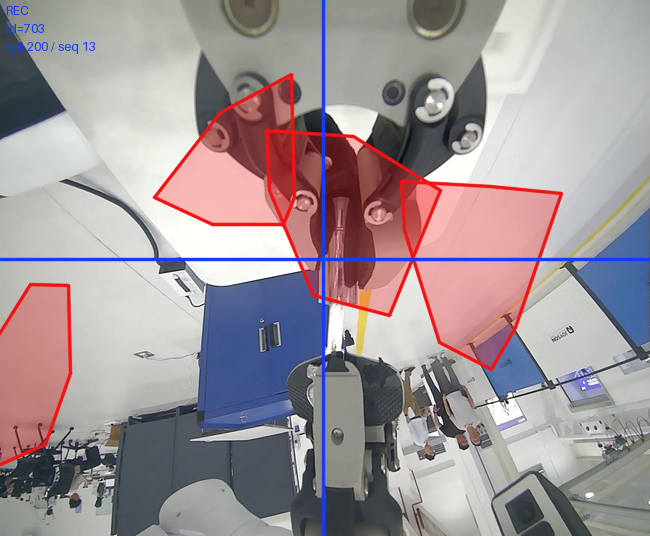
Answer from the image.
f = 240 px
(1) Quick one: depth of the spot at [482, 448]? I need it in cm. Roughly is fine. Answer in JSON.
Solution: {"estimate_cm": 433}
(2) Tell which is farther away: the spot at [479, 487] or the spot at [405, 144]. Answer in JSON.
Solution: {"estimate": "spot at [479, 487]"}
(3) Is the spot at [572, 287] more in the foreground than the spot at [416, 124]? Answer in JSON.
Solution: {"estimate": false}
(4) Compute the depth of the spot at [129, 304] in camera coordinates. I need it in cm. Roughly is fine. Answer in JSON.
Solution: {"estimate_cm": 151}
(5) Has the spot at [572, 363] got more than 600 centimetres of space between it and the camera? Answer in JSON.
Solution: {"estimate": false}
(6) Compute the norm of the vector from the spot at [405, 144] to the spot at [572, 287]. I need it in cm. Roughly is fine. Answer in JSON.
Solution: {"estimate_cm": 374}
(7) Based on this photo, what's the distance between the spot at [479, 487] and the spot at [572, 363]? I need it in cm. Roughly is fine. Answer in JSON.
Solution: {"estimate_cm": 316}
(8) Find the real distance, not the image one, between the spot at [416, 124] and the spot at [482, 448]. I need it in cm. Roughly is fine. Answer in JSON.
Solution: {"estimate_cm": 614}
